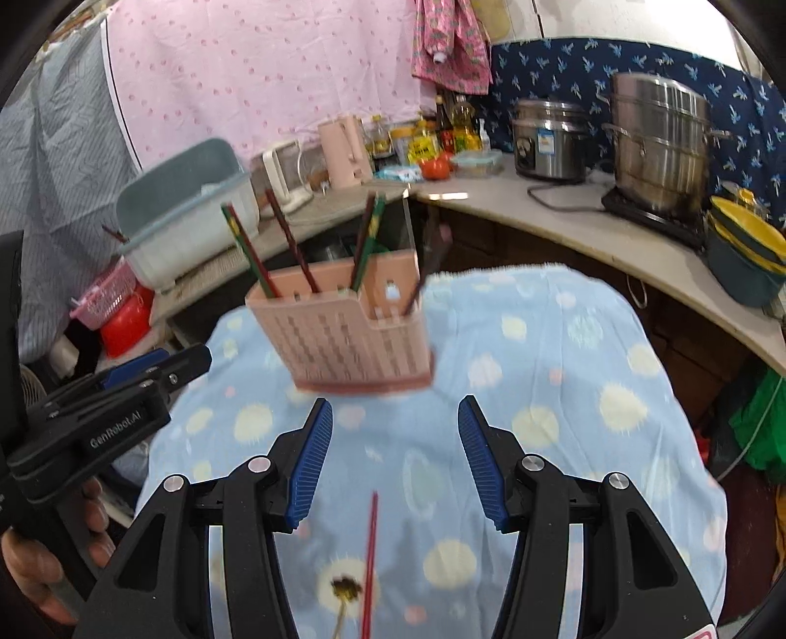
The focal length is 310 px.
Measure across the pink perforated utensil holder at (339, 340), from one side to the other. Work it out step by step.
Physical span ≈ 15.9 cm
Edge pixels: (328, 262), (348, 393)
Span in pixels = √((348 - 328)² + (393 - 262)²) = 133 px
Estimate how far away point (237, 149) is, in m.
0.75
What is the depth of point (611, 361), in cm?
30.8
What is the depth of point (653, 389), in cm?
26.0
